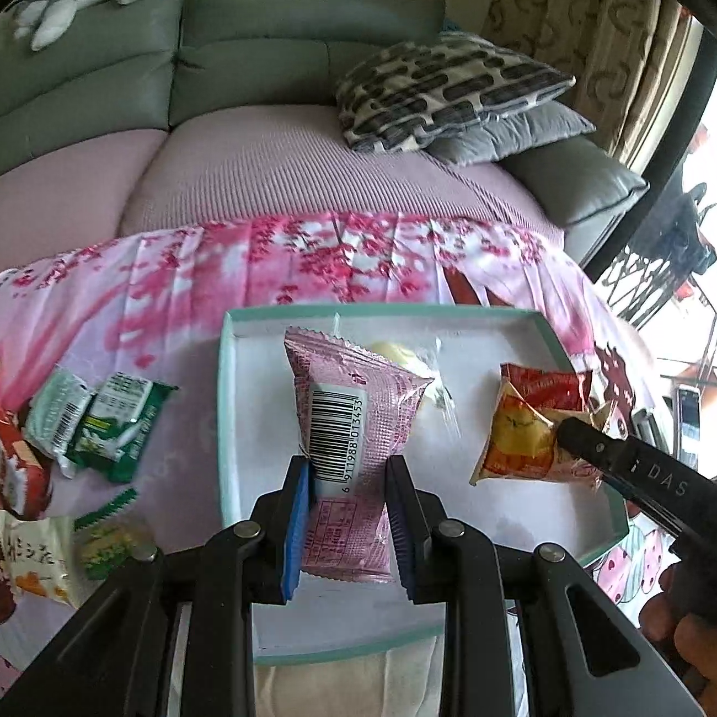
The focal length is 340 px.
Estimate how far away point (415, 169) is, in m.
0.458
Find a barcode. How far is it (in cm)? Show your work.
Location: (337, 414)
Opposite edges: (330, 480), (339, 391)
Span in pixels = √((339 - 330)² + (480 - 391)²) = 89 px
Physical span ≈ 3.2 cm
Depth = focal length × physical span / span in pixels = 340 × 3.2 / 89 = 12.2 cm
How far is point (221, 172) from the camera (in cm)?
39.5
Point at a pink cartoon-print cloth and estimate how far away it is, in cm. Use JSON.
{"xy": [141, 304], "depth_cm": 25.8}
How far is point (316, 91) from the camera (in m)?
0.620
